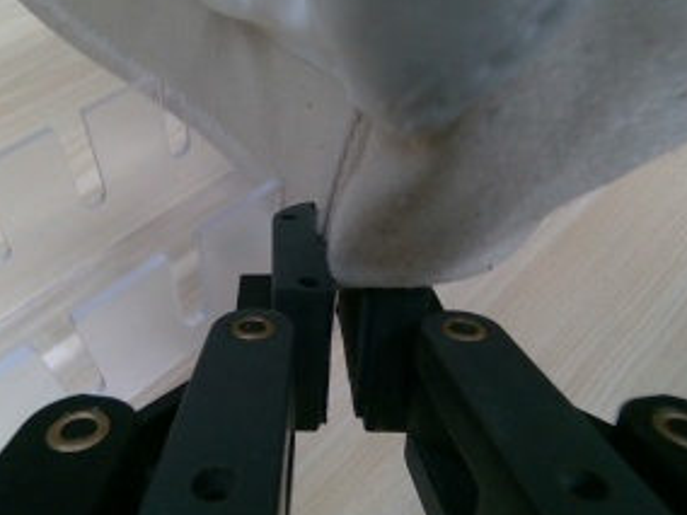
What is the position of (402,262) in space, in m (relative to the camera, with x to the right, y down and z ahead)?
(0.009, 0.001, 0.087)

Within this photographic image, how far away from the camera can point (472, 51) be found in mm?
65

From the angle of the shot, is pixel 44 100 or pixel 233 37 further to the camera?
pixel 44 100

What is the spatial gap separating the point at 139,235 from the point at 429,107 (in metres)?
0.172

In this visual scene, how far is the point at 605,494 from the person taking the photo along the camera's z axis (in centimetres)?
5.2

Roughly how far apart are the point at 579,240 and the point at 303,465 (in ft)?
0.499

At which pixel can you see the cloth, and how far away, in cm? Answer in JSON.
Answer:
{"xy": [388, 221], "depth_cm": 8.2}

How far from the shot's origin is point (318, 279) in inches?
3.50

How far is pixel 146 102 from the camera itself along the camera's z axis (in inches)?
6.87

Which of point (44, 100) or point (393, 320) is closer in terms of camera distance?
point (393, 320)

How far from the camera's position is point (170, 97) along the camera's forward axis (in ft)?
0.555

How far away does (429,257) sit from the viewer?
8.5 cm

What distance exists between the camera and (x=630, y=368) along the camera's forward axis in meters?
0.209

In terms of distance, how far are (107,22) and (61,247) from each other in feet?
0.275

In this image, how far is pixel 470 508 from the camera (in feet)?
0.231

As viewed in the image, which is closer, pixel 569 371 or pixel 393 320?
pixel 393 320

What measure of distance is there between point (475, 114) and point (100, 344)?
4.41 inches

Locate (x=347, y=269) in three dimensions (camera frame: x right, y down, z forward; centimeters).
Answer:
(0.0, 0.2, 9.2)
